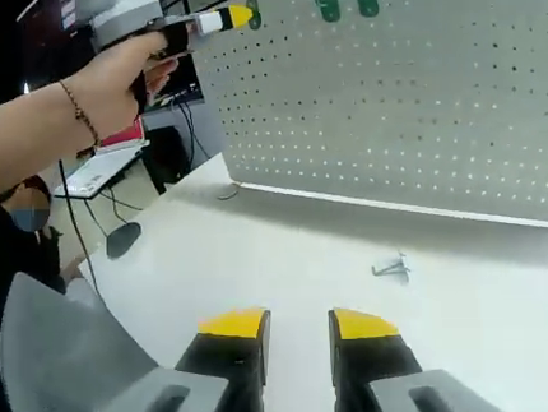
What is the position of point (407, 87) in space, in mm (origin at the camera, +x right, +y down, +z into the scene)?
(166, -147, 284)

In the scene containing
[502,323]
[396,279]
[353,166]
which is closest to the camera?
[502,323]

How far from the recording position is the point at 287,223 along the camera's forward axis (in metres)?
0.450

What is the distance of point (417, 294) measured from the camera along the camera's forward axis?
27.3 cm

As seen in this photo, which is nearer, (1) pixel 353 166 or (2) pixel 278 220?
(1) pixel 353 166

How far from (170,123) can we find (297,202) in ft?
8.145

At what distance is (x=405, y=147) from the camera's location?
33.4 cm

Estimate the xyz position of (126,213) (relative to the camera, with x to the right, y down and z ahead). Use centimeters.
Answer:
(-149.6, 10.4, 244.7)

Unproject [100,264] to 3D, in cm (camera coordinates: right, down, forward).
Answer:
(-37.2, 13.2, 48.0)

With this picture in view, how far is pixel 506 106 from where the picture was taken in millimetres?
216

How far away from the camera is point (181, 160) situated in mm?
2650

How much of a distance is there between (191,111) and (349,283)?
7.998 ft

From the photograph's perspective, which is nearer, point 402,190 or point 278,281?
point 278,281

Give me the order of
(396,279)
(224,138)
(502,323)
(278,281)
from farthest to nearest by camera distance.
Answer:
1. (224,138)
2. (278,281)
3. (396,279)
4. (502,323)

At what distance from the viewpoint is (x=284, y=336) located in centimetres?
28.2

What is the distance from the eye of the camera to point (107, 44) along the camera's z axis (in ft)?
0.541

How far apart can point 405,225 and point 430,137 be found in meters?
0.137

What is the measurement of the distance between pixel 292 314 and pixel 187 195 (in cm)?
42.6

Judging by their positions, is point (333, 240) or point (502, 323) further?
point (333, 240)

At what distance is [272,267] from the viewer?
37.8 centimetres

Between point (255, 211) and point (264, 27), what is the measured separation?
1.054ft

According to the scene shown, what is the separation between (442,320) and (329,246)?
0.193 m

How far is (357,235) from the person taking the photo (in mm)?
384
